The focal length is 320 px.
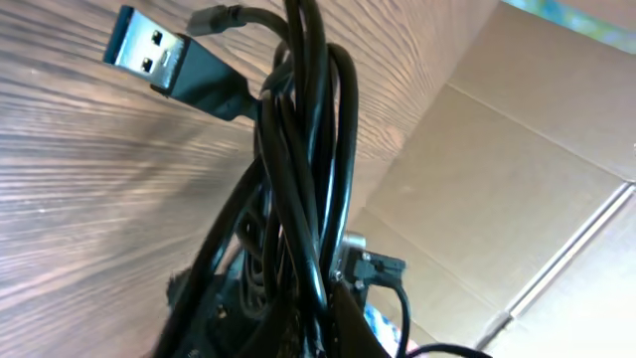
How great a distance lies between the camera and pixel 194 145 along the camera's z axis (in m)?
0.228

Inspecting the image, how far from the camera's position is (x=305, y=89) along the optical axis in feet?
0.297

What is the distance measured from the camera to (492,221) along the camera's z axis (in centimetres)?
76.6

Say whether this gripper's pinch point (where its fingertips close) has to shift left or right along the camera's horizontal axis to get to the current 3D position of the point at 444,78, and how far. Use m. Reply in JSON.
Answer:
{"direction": "right", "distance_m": 0.288}

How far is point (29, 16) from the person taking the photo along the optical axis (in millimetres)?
119

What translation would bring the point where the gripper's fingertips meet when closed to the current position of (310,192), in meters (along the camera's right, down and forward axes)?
(-0.001, -0.030, -0.008)

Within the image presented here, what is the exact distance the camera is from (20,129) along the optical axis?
0.138 m

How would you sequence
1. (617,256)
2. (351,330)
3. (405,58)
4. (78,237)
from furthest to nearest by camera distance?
(617,256) > (405,58) > (78,237) > (351,330)

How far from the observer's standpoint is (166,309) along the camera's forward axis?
0.339 meters

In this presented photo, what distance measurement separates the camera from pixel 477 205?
2.552 feet

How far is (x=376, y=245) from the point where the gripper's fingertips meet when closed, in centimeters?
81.9

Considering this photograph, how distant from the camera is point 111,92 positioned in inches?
6.27

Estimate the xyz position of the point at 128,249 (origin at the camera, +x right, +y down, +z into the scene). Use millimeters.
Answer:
(-141, 51, 237)

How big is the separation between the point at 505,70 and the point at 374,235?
0.515 m

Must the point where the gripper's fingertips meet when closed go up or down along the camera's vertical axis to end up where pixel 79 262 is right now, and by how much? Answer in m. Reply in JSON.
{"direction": "down", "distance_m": 0.020}

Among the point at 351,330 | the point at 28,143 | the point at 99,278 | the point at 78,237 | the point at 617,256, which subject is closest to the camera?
the point at 351,330

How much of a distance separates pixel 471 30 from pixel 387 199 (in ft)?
1.441

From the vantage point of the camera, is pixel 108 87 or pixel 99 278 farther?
pixel 99 278

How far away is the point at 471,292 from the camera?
791mm

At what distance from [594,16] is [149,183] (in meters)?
0.827

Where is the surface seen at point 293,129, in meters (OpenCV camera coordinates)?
(-0.007, -0.014, 0.090)

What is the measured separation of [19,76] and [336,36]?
0.228 meters

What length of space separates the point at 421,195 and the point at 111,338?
0.714 m

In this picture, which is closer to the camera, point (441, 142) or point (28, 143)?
point (28, 143)

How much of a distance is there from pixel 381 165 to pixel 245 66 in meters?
0.565

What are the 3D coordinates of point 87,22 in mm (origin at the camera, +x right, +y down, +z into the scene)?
(-97, -66, 134)
